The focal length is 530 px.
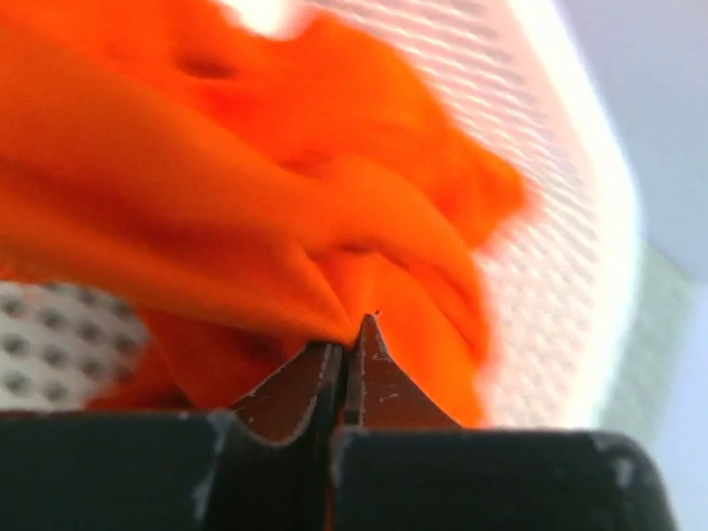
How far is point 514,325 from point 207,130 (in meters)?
0.204

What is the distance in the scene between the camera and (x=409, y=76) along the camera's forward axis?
19.7 cm

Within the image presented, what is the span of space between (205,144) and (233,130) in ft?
0.094

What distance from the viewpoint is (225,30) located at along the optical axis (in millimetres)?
162

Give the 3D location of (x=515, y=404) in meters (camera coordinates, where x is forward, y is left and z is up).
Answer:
(0.274, -0.085, -0.073)

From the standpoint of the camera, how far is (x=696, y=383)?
0.674 metres

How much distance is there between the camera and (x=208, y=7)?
15.8 centimetres

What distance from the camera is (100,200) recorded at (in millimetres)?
129

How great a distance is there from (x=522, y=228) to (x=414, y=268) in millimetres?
111

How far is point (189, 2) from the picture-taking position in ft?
0.505

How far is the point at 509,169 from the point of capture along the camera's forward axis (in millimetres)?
240

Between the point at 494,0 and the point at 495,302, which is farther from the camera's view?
the point at 495,302

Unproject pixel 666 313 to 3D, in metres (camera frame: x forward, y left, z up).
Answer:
(0.622, -0.380, -0.058)

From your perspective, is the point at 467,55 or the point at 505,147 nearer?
the point at 467,55

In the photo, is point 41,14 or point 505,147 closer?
point 41,14

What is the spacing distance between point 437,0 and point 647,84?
0.398 feet

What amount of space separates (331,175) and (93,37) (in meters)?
0.074

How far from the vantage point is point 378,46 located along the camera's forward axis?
19.2 centimetres

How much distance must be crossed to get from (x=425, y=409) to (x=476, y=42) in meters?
0.149

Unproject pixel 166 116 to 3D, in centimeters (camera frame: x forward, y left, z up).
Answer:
(13.1, 4.6, 3.7)

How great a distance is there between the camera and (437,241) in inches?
7.35

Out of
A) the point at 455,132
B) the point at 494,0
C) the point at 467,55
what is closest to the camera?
the point at 494,0

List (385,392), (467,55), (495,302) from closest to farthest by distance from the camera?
(385,392)
(467,55)
(495,302)
